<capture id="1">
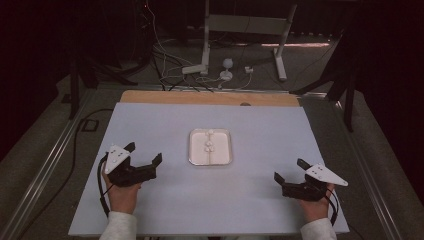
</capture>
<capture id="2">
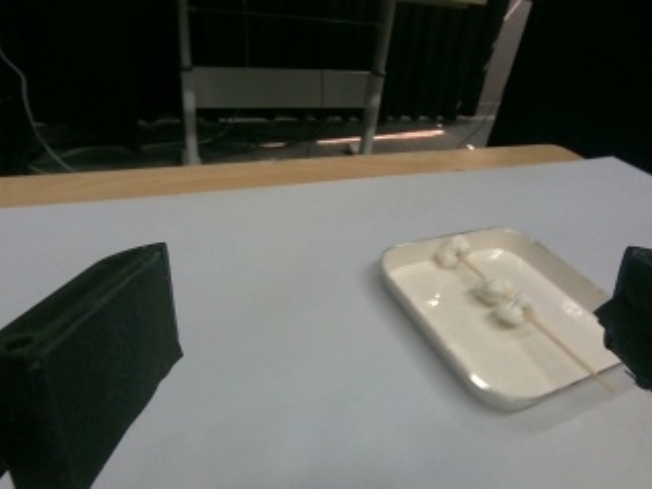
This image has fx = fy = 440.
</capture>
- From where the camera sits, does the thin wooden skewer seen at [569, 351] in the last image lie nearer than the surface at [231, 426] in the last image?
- nope
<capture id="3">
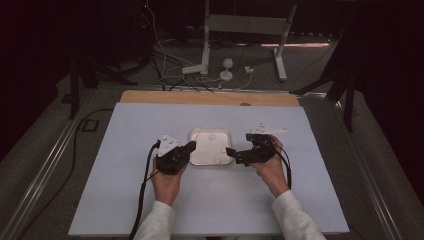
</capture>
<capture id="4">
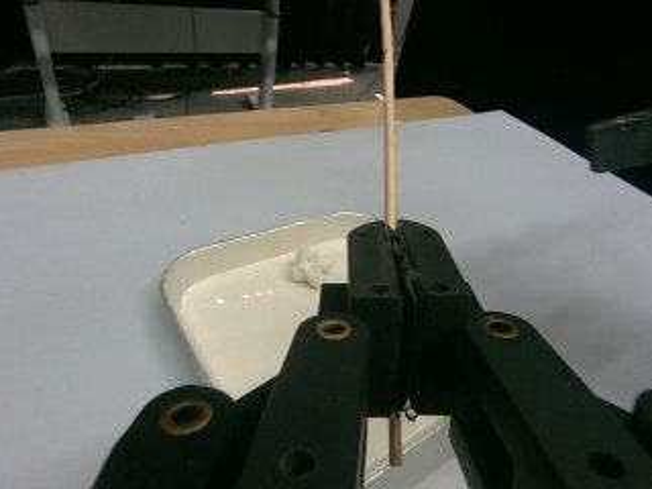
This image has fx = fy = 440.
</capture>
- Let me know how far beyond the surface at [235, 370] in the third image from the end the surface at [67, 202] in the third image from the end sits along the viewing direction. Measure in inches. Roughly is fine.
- The range offset of the surface at [67, 202] in the third image from the end beyond the surface at [235, 370] in the third image from the end is 6 in.
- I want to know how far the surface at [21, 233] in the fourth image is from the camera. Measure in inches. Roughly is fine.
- The depth of the surface at [21, 233] in the fourth image is 11 in.
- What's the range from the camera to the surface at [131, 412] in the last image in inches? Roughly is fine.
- The distance between the lens and the surface at [131, 412] in the last image is 8 in.
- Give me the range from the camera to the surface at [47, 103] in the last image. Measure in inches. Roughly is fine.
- As far as I can tell, the surface at [47, 103] in the last image is 58 in from the camera.
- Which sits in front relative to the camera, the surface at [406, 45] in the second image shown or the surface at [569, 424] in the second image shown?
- Measured from the camera, the closer of the surface at [406, 45] in the second image shown and the surface at [569, 424] in the second image shown is the surface at [569, 424] in the second image shown.
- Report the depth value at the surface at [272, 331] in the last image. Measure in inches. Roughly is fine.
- The image puts the surface at [272, 331] in the last image at a depth of 9 in.
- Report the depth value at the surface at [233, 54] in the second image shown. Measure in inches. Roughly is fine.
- The estimated depth of the surface at [233, 54] in the second image shown from the camera is 73 in.
